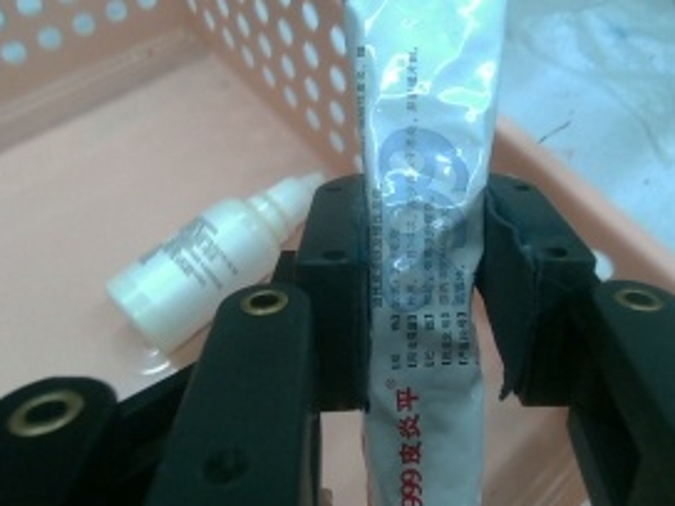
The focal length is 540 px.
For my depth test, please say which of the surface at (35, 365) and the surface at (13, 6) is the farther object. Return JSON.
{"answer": "surface at (13, 6)"}

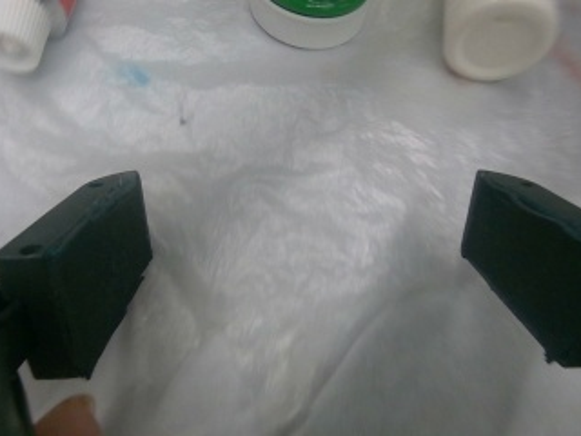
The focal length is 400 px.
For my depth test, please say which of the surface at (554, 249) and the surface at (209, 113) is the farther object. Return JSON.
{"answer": "surface at (209, 113)"}

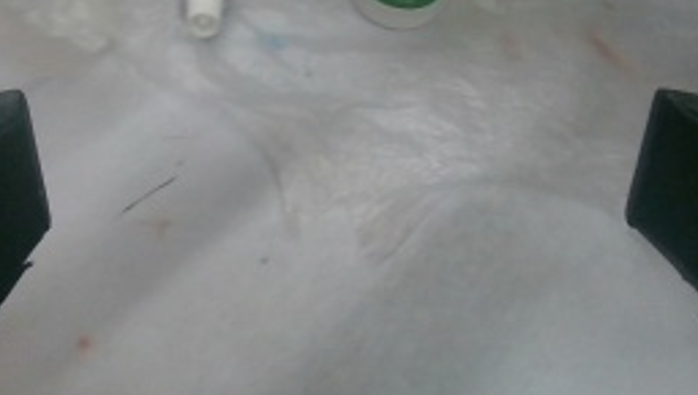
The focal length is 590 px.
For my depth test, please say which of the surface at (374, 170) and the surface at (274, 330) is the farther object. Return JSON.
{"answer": "surface at (374, 170)"}

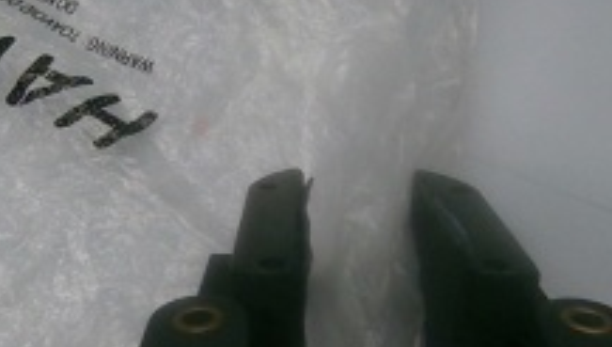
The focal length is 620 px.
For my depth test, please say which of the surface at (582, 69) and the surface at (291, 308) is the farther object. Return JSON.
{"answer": "surface at (582, 69)"}

